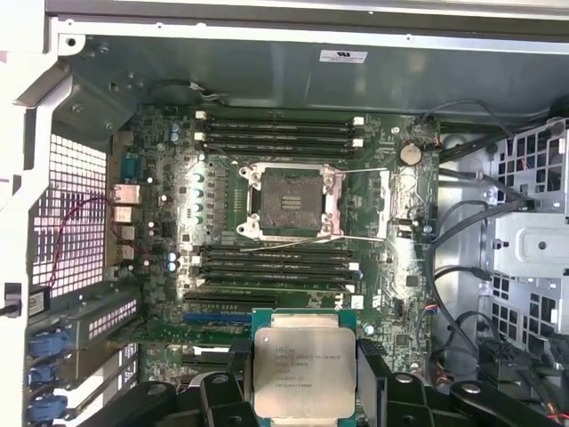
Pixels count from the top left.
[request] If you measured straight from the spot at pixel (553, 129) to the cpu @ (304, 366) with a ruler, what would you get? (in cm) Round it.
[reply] 28
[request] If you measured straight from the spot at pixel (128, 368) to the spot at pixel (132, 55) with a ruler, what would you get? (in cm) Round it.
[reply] 27
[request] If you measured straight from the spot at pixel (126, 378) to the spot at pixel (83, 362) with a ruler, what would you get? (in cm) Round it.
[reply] 10
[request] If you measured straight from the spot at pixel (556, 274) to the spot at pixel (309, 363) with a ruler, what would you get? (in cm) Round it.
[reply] 23
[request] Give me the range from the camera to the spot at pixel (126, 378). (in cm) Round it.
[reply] 32
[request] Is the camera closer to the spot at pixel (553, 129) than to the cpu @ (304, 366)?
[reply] No
